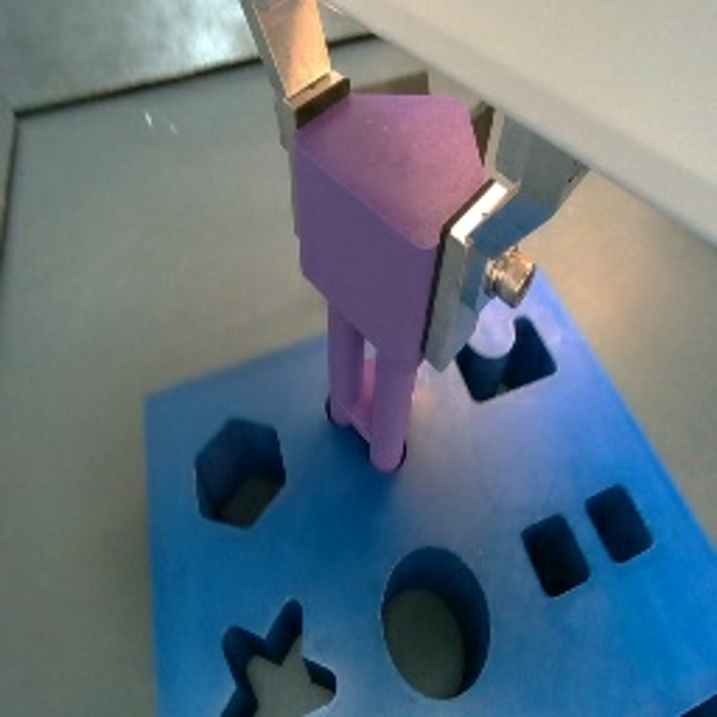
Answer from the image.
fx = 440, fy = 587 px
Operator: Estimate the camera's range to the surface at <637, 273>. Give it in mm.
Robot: 325
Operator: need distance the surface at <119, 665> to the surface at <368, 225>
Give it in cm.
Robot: 20
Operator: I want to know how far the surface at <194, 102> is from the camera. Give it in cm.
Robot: 43
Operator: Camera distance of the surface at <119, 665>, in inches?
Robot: 8
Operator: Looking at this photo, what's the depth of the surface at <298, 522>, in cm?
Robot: 19
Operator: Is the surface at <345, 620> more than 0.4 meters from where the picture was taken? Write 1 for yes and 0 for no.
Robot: 0
